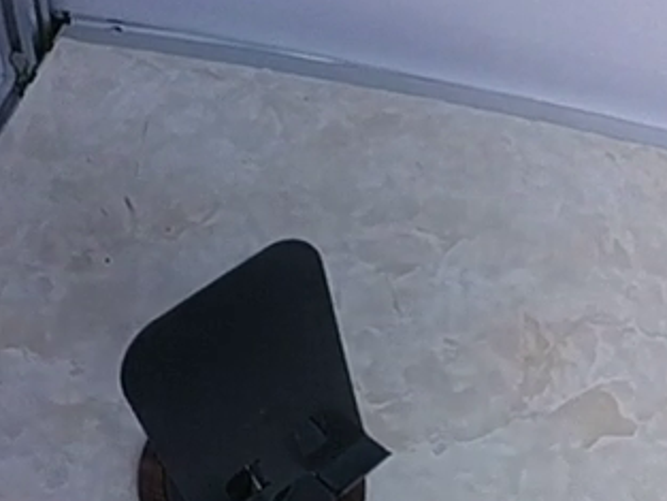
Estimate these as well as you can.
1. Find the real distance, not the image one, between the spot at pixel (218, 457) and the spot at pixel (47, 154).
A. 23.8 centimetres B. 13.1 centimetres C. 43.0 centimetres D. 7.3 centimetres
A.
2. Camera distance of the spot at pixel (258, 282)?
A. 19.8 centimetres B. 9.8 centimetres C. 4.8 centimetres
A.
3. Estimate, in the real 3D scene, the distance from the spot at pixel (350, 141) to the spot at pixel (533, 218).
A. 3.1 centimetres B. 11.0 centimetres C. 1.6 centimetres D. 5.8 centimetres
B.
